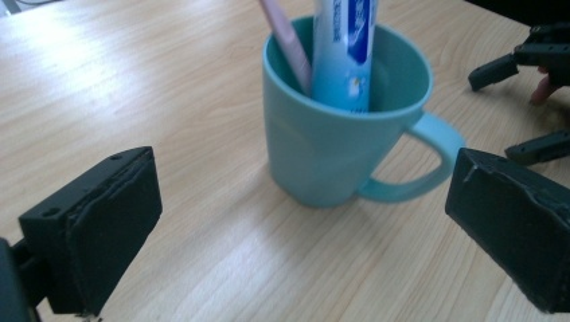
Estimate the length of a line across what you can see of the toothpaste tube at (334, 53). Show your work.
Actual size ≈ 2.9 cm
Edges: (314, 52), (370, 56)
Size in pixels = √((370 - 314)² + (56 - 52)²) = 56 px
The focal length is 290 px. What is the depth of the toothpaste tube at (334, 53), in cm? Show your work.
Distance = focal length · actual size / size in pixels = 290 · 2.9 / 56 = 15.0 cm
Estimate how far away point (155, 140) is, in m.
0.233
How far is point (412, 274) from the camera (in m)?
0.188
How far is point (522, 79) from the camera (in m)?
0.325
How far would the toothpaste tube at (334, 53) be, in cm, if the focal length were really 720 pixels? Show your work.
Distance = focal length · actual size / size in pixels = 720 · 2.9 / 56 = 37.3 cm
